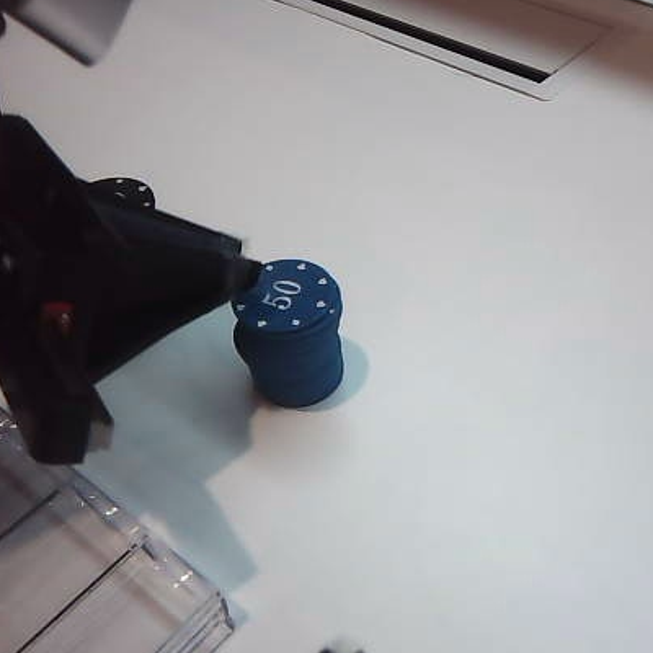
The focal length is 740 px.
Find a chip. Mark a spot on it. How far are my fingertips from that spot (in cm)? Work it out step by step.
Where the fingertips would meet: at (341, 652), depth ≈ 9.6 cm
Chip: at (284, 293), depth ≈ 27.9 cm
Forward = object depth - fingertip depth = 27.9 - 9.6 = 18.3 cm
Right of the fingertips ≈ -3.8 cm
Down from the fingertips ≈ -6.4 cm
Total distance = sqrt(forward^2 + right^2 + down^2) = sqrt(18.3^2 + (-3.8)^2 + (-6.4)^2) = 19.8 cm
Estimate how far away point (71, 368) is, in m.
0.191
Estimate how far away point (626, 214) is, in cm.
38.3
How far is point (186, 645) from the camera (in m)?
0.244
